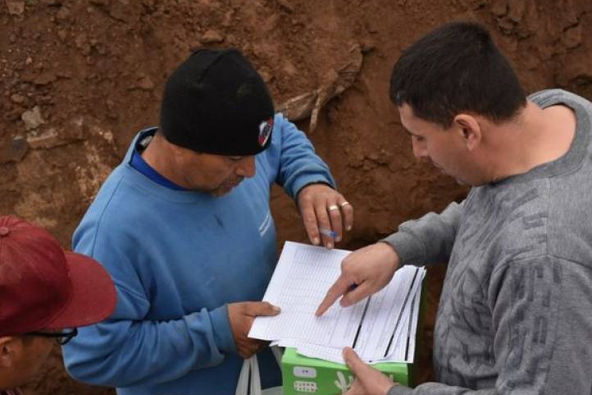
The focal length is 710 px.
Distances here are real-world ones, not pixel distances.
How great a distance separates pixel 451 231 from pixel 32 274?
4.33 feet

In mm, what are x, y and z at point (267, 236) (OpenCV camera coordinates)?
(-100, 140, 2519)

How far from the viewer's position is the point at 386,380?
6.54 feet

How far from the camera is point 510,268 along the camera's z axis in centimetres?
160

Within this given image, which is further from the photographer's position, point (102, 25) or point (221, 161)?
point (102, 25)

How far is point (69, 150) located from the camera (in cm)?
406

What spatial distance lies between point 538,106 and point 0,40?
3.09m

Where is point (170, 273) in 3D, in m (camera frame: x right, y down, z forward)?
(-0.39, 0.24, 2.23)

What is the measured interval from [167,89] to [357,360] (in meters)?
0.98

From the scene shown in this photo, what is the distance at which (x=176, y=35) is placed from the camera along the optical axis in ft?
13.5

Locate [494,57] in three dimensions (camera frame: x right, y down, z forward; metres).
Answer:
(0.49, -0.35, 1.76)

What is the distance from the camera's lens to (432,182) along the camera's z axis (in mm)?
4486

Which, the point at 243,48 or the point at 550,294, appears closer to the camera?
the point at 550,294

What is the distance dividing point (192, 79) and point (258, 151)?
0.30 meters

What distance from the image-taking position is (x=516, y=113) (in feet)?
5.72

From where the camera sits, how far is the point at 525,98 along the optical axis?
1.80 meters

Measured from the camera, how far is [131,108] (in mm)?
4084

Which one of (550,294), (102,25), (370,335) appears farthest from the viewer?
(102,25)

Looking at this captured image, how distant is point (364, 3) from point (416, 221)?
2245 mm

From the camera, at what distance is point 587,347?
1.58 metres

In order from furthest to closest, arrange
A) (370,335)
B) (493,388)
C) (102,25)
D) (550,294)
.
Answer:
(102,25) → (370,335) → (493,388) → (550,294)

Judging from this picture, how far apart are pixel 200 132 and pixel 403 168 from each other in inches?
100
